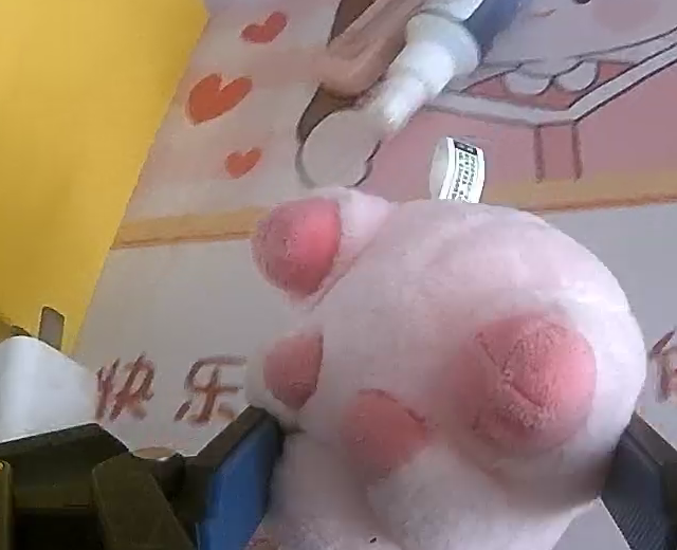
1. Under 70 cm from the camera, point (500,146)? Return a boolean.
True
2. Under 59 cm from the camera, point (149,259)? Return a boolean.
True
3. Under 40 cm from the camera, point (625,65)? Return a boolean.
True
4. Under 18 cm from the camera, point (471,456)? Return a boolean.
True
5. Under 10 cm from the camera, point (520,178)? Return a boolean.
False
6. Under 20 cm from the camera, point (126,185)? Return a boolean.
False
